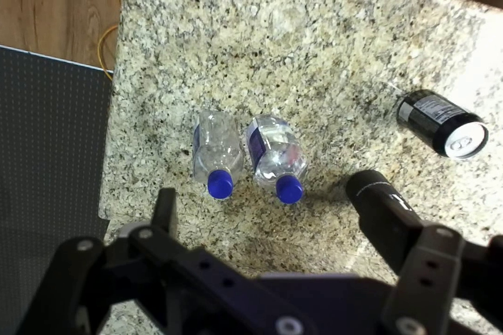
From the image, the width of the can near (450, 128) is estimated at 6.3 centimeters.
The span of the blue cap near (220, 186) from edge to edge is 3.0 centimeters.
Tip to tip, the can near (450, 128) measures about 13.3 centimeters.
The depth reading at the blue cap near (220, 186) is 40.0 centimeters.
